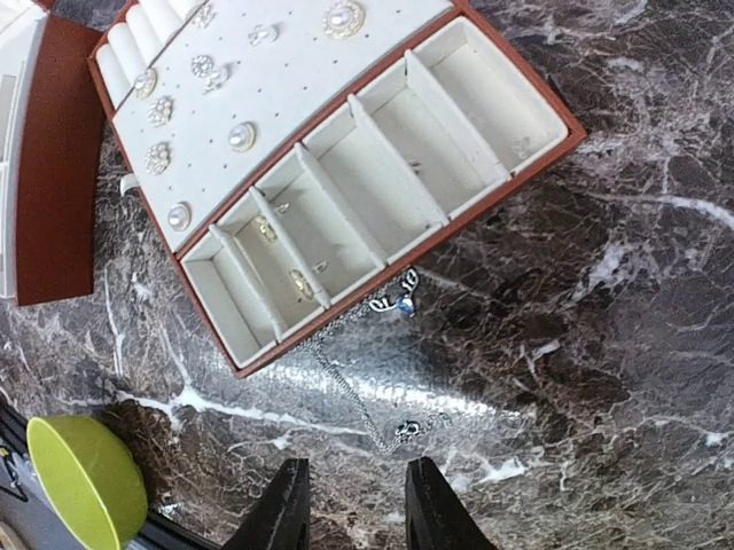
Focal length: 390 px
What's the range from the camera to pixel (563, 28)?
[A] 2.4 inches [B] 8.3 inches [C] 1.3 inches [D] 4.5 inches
[D] 4.5 inches
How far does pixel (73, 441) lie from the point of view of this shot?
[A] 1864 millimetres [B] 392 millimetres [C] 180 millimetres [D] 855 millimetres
[C] 180 millimetres
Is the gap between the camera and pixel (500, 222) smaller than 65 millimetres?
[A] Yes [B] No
[B] No
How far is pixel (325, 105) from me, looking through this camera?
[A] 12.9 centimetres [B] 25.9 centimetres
[A] 12.9 centimetres
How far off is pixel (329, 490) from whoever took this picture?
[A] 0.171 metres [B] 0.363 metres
[A] 0.171 metres
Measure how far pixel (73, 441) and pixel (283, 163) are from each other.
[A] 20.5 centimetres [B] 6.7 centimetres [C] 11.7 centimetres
[A] 20.5 centimetres
